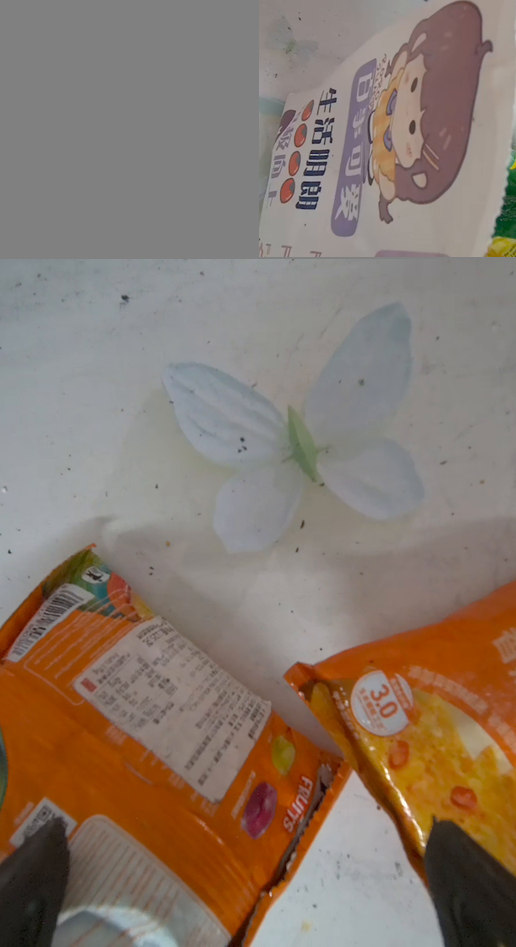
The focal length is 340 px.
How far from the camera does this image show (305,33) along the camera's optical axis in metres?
0.351

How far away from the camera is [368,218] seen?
142 millimetres

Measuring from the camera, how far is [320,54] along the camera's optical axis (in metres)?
0.355

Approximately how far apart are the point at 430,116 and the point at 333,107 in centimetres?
10.6

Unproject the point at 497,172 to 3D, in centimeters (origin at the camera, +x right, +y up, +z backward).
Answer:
(2.9, -1.1, -8.5)

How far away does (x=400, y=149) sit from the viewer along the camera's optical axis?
0.430 feet

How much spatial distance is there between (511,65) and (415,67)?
53 millimetres

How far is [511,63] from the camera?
0.087 m

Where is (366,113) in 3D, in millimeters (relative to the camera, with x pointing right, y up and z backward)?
(-9, 7, -171)

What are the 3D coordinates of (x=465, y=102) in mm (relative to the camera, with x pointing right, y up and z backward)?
(25, 8, -102)

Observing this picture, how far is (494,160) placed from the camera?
3.42 inches

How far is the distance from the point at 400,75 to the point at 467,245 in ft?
0.256

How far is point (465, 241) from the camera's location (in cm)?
8.9

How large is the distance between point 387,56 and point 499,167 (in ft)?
0.309

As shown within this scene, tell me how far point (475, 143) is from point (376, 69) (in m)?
0.090

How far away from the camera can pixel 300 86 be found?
339 millimetres

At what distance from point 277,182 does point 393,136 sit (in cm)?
15.2

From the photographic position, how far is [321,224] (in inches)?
7.27
